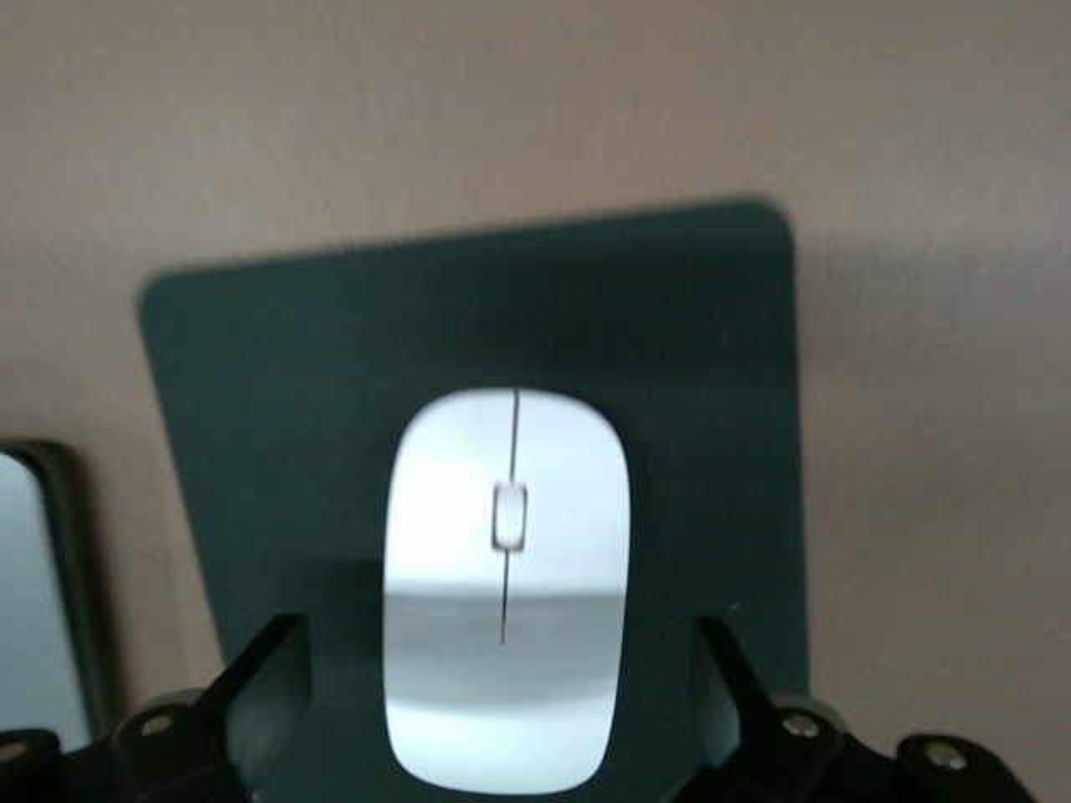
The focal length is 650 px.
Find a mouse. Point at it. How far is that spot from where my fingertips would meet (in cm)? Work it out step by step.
Where the fingertips would meet: at (500, 653), depth ≈ 16.4 cm
Mouse: at (507, 501), depth ≈ 15.0 cm
Forward = object depth − fingertip depth = 15.0 − 16.4 = -1.4 cm
Right of the fingertips ≈ 0.3 cm
Down from the fingertips ≈ -4.1 cm
Total distance = √(forward² + right² + down²) = √((-1.4)² + 0.3² + (-4.1)²) = 4.3 cm
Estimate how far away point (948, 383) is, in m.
0.16
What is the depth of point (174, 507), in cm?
16.8
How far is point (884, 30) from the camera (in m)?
0.15
